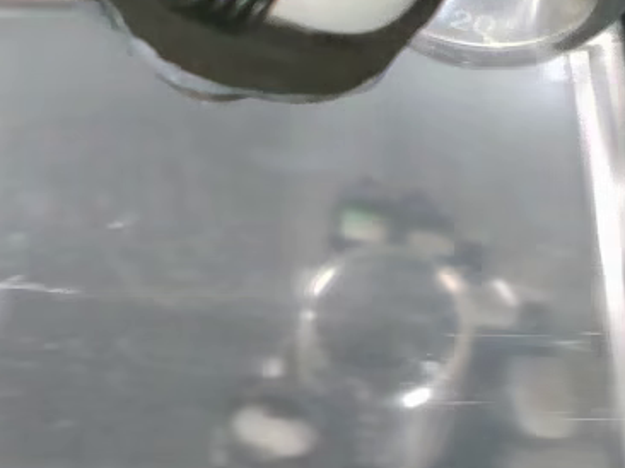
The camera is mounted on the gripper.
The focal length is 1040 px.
Query: So how far is point [325, 267] from the pan at [82, 405]? (in cm)
Result: The distance is about 5.5 cm.
Query: Could you figure out which of the pan at [82, 405] and point [17, 33] is farther away?
Result: Farther: point [17, 33]
Query: Range to point [325, 267]? (in cm)
Result: The depth is 21.6 cm.
Query: how far is point [171, 135] from point [17, 33] in real life
(in cm)
Result: Around 4.2 cm.
Query: What's the as-the-crow-flies distance from point [332, 224] to point [217, 351]? (in cm)
Result: Looks like 3.6 cm.
